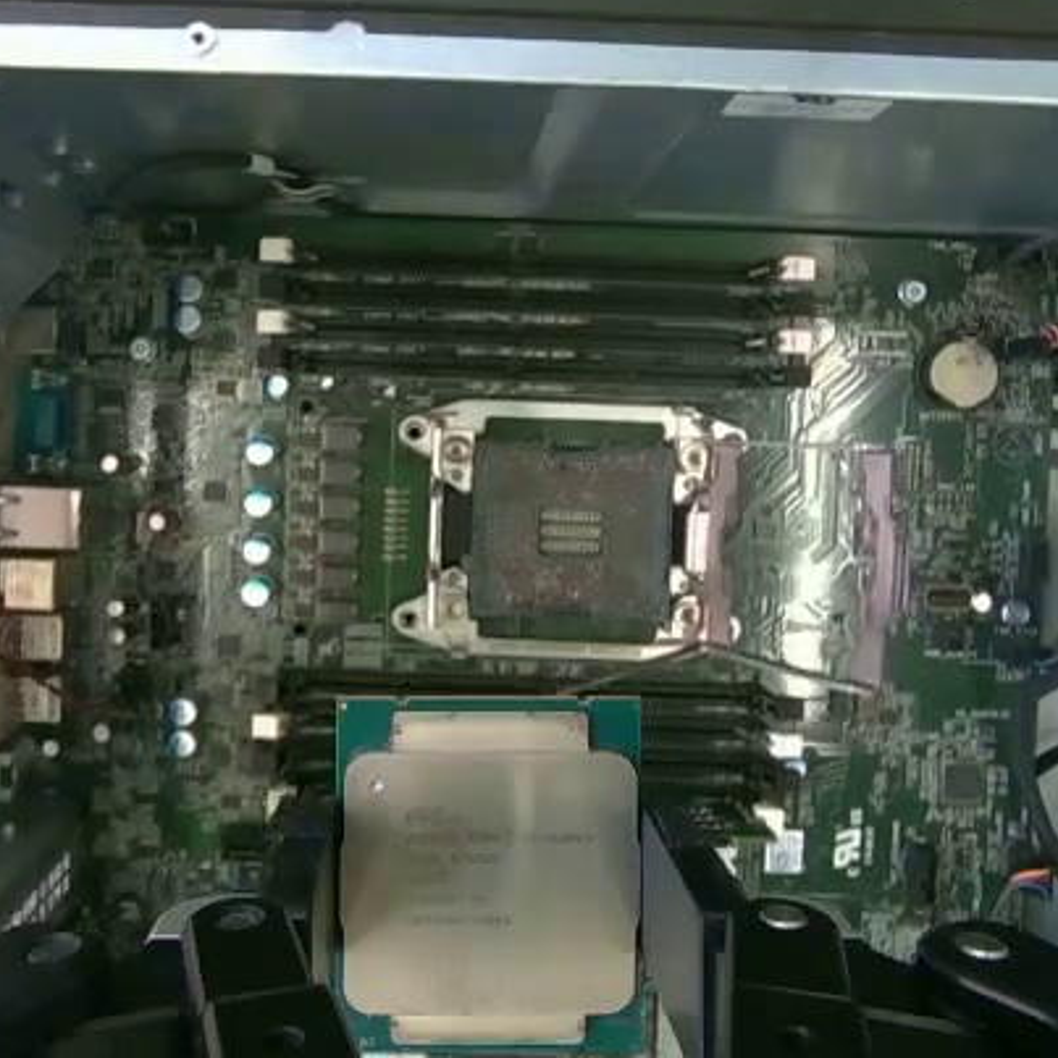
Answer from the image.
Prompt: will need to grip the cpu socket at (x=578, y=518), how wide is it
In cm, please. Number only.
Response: 8.5

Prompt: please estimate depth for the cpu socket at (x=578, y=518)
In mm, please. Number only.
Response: 309

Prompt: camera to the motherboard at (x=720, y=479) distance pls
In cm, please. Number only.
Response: 30.8

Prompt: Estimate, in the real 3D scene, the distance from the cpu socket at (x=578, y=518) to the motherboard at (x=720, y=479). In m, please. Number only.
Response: 0.044

